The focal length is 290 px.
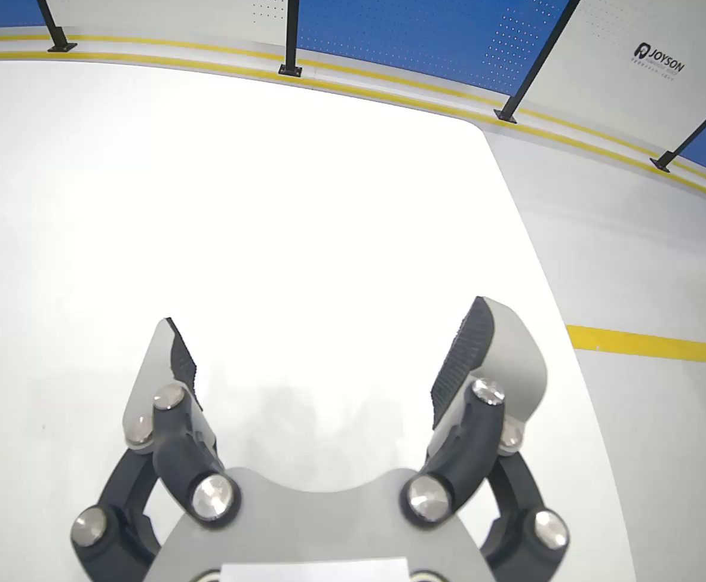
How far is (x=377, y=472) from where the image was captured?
182 millimetres

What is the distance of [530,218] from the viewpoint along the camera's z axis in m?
1.566

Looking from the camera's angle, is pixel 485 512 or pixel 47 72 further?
pixel 47 72

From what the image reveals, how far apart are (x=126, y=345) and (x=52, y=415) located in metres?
0.054

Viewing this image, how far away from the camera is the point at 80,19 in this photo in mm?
1440

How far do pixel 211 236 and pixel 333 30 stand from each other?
79.18 inches

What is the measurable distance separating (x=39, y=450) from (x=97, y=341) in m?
0.067

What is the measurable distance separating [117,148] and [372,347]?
0.318 m

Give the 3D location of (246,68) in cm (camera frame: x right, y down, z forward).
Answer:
(-64.6, -135.8, 166.3)

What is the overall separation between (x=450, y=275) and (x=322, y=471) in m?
0.193

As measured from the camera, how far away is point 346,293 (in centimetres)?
24.4

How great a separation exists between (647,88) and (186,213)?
2.967 m

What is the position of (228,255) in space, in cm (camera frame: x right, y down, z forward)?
(-10.3, -3.0, 23.8)

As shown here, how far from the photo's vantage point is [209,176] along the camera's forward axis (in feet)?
0.917

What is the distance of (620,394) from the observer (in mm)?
1136

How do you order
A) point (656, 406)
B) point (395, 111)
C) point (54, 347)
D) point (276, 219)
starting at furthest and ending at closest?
point (656, 406), point (395, 111), point (276, 219), point (54, 347)

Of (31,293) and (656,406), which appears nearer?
(31,293)

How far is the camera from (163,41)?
1.680 m

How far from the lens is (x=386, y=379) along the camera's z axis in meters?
0.213

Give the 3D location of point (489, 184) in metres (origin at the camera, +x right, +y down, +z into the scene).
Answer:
(0.176, -0.138, 0.379)

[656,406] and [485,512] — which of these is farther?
[656,406]

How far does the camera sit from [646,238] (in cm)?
173.3

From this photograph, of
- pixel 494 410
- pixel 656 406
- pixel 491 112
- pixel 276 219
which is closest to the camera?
pixel 494 410
